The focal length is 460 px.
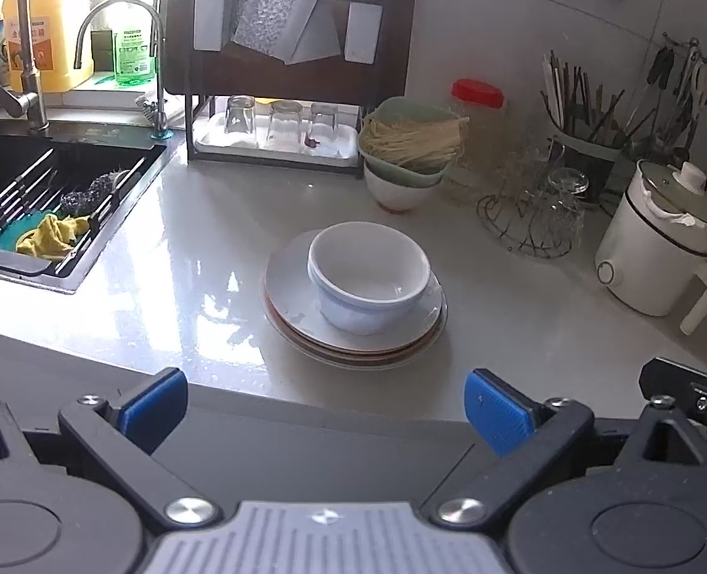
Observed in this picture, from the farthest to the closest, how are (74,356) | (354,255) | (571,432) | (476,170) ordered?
(476,170) > (354,255) > (74,356) > (571,432)

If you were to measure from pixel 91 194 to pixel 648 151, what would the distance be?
3.338 feet

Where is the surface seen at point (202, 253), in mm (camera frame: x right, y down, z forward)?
(-188, -41, 559)

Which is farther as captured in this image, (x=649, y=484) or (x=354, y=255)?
(x=354, y=255)

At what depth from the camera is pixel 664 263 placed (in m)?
0.55

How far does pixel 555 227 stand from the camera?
0.63 metres

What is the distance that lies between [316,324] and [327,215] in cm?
25.2

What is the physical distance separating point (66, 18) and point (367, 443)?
945 millimetres

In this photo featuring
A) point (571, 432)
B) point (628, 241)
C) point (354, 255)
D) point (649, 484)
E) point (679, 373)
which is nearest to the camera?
point (649, 484)

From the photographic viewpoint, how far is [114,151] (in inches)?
29.01

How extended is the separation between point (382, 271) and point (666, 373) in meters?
0.37

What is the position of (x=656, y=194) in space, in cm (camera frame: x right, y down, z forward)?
(41.7, -12.0, 52.7)

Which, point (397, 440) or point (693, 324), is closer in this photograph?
point (397, 440)

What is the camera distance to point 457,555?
0.170ft

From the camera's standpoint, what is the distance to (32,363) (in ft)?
1.39

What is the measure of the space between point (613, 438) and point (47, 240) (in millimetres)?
742

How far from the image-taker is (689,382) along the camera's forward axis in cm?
15.6

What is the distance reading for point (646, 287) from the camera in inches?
22.96

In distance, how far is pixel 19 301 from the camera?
1.452ft

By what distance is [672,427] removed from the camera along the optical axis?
8.1 centimetres

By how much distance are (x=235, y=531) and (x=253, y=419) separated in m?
0.42

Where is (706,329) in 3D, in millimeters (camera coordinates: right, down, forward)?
(598, 79, 613)

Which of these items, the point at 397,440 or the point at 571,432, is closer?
the point at 571,432
